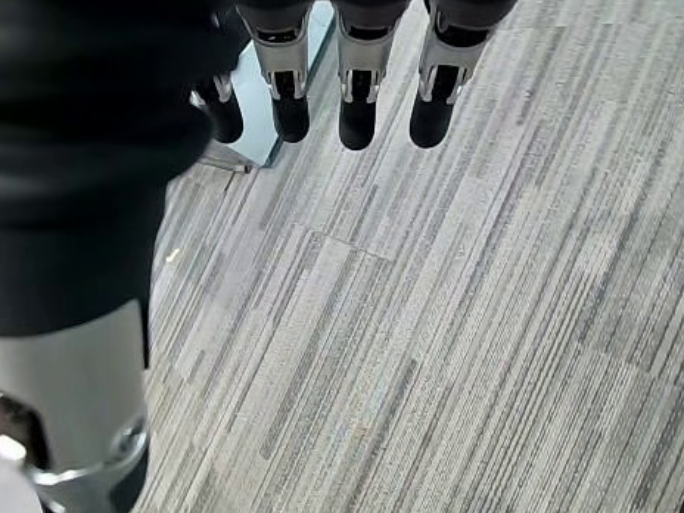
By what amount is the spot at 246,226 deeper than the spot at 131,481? Looks like 39.6 inches.
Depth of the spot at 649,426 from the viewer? The depth is 20.9 inches.
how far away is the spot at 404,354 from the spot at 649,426 Approximately 12.6 inches.
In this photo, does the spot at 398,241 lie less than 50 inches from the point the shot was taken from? Yes
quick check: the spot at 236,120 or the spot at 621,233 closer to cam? The spot at 236,120 is nearer the lens.
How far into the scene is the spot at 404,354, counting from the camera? 29.2 inches, roughly.
